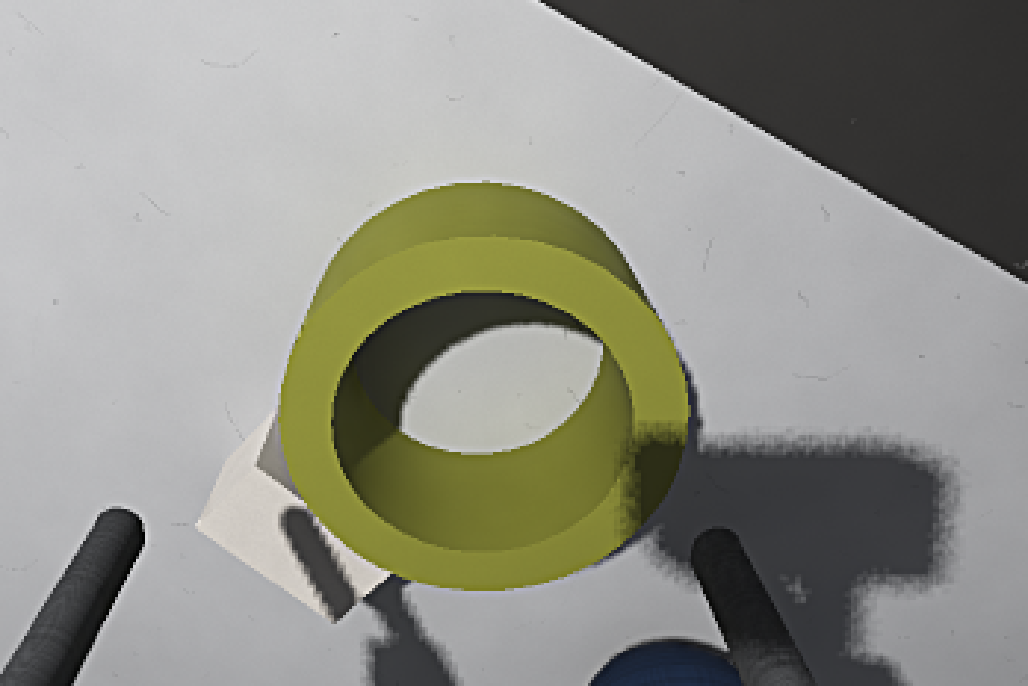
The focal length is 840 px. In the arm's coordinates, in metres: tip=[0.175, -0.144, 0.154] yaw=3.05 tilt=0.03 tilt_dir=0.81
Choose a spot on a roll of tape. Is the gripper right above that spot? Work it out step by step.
Roll of tape: at (488, 495)
Going straight down, the gripper lands at: (430, 321)
Gap right in the picture ≈ 0.019 m
Gap up in the picture ≈ -0.046 m
Picture right, in the arm's axes = (cos(yaw), sin(yaw)) = (cos(3.05), sin(3.05)) = (-0.996, 0.091)
Picture up, in the arm's axes = (-sin(yaw), cos(yaw)) = (-0.091, -0.996)
Move = gap right × picture right + gap up × picture up = 0.019 × (-0.996, 0.091) + (-0.046) × (-0.091, -0.996) = (-0.015, 0.048) m
Target = tip + move = (0.175, -0.144) + (-0.015, 0.048) = (0.160, -0.096) m
Length of the move = √((-0.015)² + 0.048²) = 0.050 m
Lined up (within 0.02 m)? 0.050 ≥ 0.02, so no
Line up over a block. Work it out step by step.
Block: at (282, 530)
Going straight down, the gripper lands at: (430, 321)
Gap right in the picture ≈ -0.041 m
Gap up in the picture ≈ -0.053 m
Picture right, in the arm's axes = (cos(yaw), sin(yaw)) = (cos(3.05), sin(3.05)) = (-0.996, 0.091)
Picture up, in the arm's axes = (-sin(yaw), cos(yaw)) = (-0.091, -0.996)
Move = gap right × picture right + gap up × picture up = -0.041 × (-0.996, 0.091) + (-0.053) × (-0.091, -0.996) = (0.046, 0.049) m
Target = tip + move = (0.175, -0.144) + (0.046, 0.049) = (0.221, -0.095) m
Length of the move = √(0.046² + 0.049²) = 0.067 m
Already lined up (within 0.02 m)? 0.067 ≥ 0.02, so no
